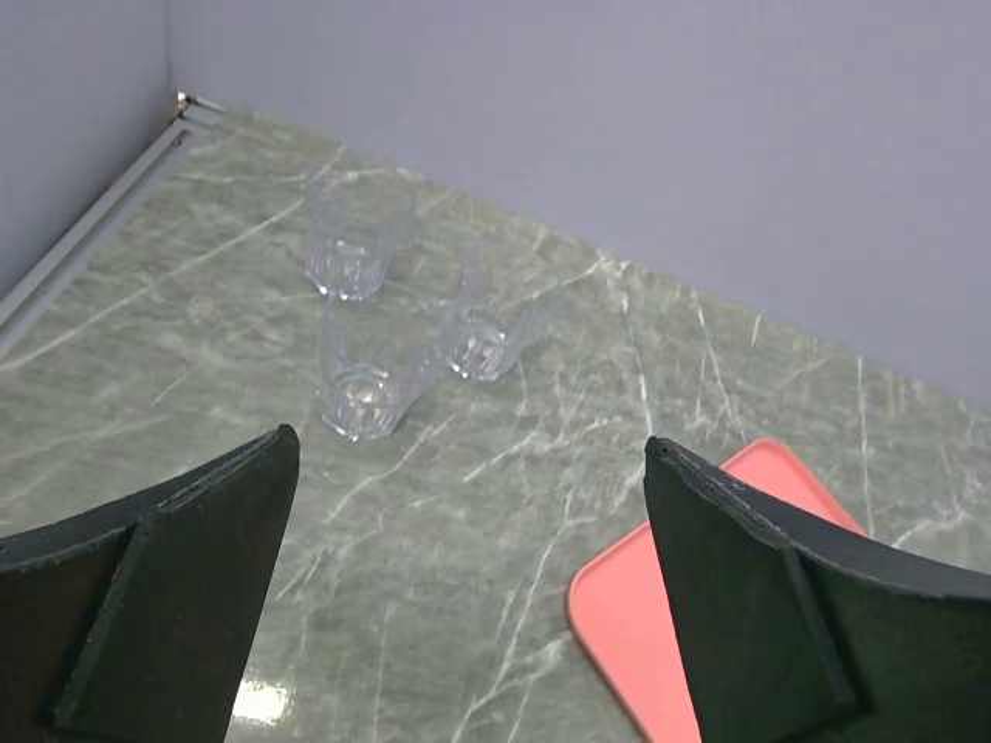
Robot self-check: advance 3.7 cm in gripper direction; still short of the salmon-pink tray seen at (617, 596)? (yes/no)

Yes

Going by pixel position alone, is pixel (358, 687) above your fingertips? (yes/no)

No.

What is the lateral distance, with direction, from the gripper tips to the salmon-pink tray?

Estimate: 9.3 cm right.

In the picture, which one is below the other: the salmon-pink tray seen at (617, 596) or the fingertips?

In the picture, the salmon-pink tray seen at (617, 596) is below the fingertips.

